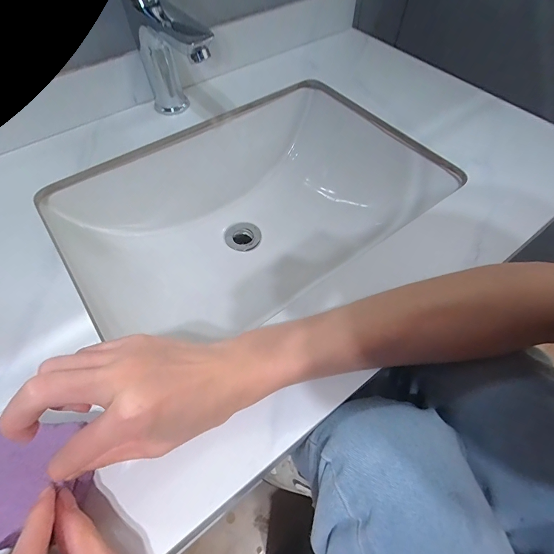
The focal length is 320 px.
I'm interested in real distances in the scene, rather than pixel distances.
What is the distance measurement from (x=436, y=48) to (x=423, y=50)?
4.2 cm

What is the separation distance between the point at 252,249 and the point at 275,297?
135 mm

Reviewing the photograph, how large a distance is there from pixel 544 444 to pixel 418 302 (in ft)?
0.505

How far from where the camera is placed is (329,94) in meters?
0.494

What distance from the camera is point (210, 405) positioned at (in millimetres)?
204

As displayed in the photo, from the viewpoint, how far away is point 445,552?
0.656ft

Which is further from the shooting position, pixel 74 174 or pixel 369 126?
pixel 369 126

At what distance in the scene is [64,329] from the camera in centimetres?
28.4

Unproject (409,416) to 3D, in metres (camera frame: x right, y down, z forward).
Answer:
(0.099, 0.105, 0.239)

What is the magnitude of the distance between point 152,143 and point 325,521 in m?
0.459

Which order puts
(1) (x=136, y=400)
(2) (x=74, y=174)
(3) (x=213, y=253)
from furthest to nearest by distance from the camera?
(3) (x=213, y=253)
(2) (x=74, y=174)
(1) (x=136, y=400)

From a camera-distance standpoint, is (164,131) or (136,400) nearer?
(136,400)

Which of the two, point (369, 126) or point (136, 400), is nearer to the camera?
point (136, 400)

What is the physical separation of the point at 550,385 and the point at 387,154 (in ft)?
1.122

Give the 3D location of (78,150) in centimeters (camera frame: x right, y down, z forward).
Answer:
(-25.3, -16.1, 40.4)

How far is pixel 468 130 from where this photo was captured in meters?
0.591

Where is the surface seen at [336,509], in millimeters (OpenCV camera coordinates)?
(42, 164, 223)

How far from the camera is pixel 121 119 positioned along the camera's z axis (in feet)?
1.466

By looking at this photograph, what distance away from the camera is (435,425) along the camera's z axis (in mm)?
235

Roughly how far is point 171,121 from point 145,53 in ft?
0.268

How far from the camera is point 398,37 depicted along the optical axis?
55.0 centimetres

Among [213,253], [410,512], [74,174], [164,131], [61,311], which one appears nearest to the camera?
[410,512]

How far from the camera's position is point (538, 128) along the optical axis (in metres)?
0.451
